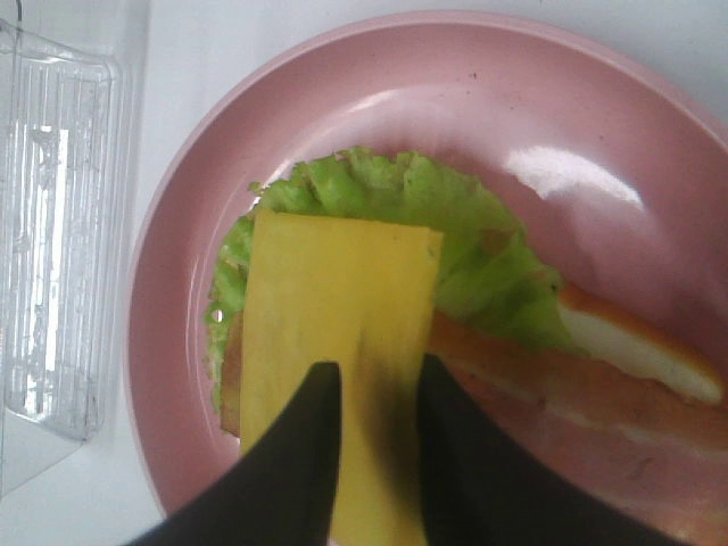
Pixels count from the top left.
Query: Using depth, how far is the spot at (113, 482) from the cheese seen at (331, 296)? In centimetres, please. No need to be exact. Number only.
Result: 19
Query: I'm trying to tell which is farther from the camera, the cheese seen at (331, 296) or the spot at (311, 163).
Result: spot at (311, 163)
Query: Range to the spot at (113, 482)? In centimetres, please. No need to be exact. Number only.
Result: 26
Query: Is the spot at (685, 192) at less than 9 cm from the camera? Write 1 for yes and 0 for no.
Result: 0
